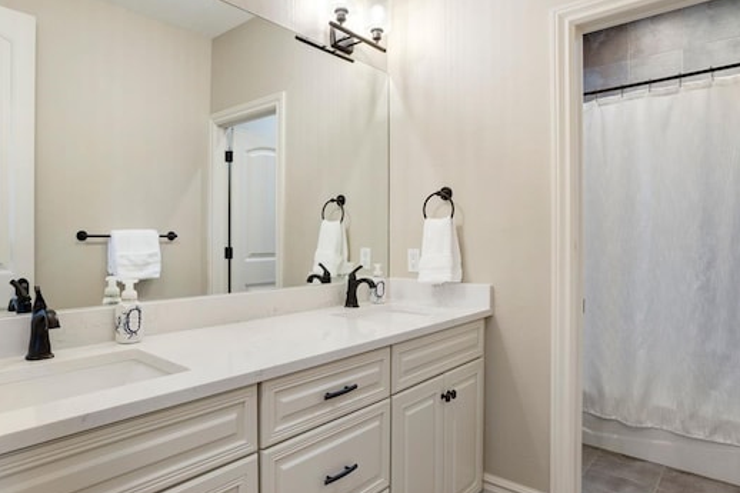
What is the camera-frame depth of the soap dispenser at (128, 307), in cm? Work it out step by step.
Edge pixels: (128, 278), (128, 343)
True size parallel to the image plane ≈ 18.6 cm
Size in the image = 343 − 278 = 65 px
Focal length ≈ 470 px
Distance = focal length × true size / size in the image = 470 × 18.6 / 65 = 134.5 cm
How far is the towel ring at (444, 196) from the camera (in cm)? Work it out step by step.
Edge pixels: (422, 207), (454, 207)
True size parallel to the image plane ≈ 14.8 cm
Size in the image = 454 − 422 = 32 px
Distance = focal length × true size / size in the image = 470 × 14.8 / 32 = 217.4 cm
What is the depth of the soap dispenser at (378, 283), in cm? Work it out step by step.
Edge pixels: (378, 263), (378, 303)
True size parallel to the image plane ≈ 19.1 cm
Size in the image = 303 − 263 = 40 px
Distance = focal length × true size / size in the image = 470 × 19.1 / 40 = 224.4 cm
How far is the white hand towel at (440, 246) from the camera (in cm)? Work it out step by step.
Edge pixels: (440, 217), (440, 283)
True size parallel to the image plane ≈ 28.8 cm
Size in the image = 283 − 217 = 66 px
Distance = focal length × true size / size in the image = 470 × 28.8 / 66 = 205.1 cm
